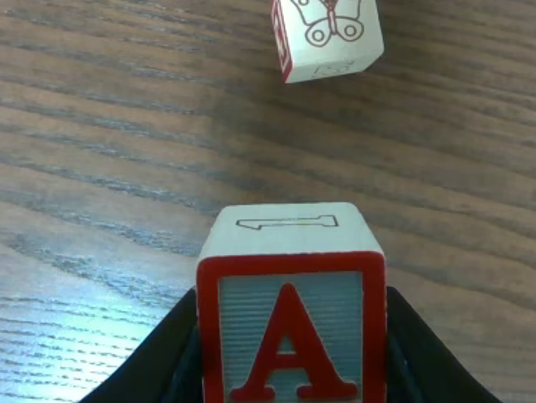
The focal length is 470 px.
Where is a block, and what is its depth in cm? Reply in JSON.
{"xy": [291, 260], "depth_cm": 7.3}
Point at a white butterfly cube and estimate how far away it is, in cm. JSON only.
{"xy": [323, 12], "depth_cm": 14.6}
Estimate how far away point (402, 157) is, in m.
0.178
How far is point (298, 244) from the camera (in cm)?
7.7
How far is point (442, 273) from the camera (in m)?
0.177
